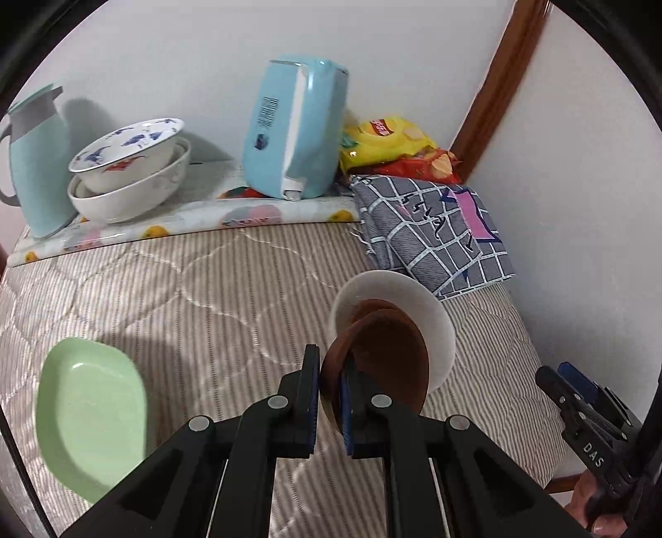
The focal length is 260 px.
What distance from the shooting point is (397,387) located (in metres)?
0.14

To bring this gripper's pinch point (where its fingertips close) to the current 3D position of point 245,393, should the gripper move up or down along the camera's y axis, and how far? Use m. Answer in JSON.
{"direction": "down", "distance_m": 0.058}

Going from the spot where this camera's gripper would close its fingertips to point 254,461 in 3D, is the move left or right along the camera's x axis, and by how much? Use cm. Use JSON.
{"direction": "left", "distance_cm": 1.8}

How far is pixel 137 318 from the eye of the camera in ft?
0.69

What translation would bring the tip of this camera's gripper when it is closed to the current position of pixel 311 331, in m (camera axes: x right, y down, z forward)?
(-0.015, 0.009, 0.122)

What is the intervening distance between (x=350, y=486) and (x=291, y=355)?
138mm

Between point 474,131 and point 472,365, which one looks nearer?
point 472,365

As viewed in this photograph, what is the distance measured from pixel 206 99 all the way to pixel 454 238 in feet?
1.49

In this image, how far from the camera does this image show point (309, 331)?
252 mm

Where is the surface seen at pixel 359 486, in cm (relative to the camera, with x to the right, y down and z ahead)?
(2.9, 17.6, 17.4)

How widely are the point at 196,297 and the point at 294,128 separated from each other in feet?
0.72

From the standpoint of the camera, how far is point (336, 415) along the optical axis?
0.326 ft

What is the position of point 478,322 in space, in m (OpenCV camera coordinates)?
(0.218, 0.050, 0.316)

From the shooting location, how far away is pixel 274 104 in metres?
0.25

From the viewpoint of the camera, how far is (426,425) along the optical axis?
7.0cm

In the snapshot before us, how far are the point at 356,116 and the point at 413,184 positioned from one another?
0.21 m

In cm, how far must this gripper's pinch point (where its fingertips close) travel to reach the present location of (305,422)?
5.9

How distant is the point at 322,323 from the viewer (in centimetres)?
26.0

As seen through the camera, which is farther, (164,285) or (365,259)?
(365,259)

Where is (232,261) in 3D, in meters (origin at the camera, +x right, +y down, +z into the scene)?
(-0.108, -0.030, 0.276)

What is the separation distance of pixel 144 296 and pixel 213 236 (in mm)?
113

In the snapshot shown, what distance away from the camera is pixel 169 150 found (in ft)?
0.81

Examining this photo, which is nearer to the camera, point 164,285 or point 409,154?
point 164,285

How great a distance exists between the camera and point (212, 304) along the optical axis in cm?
24.2

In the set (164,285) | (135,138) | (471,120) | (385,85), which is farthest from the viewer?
(471,120)

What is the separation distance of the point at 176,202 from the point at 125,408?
275 millimetres

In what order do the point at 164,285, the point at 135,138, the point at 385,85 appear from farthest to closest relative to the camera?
the point at 385,85
the point at 135,138
the point at 164,285
